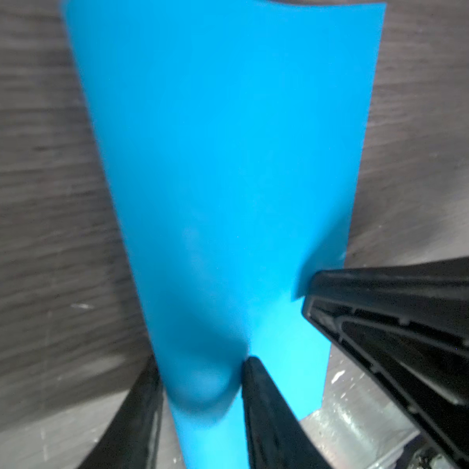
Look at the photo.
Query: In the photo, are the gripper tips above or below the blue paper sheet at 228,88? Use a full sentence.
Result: In the photo, the gripper tips are below the blue paper sheet at 228,88.
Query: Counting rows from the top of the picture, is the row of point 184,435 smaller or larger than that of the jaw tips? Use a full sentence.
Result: The row number is larger for point 184,435.
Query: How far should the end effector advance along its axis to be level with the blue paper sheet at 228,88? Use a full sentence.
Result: Looking down the gripper's axis, the fingertips are behind the blue paper sheet at 228,88 by 0.7 cm.
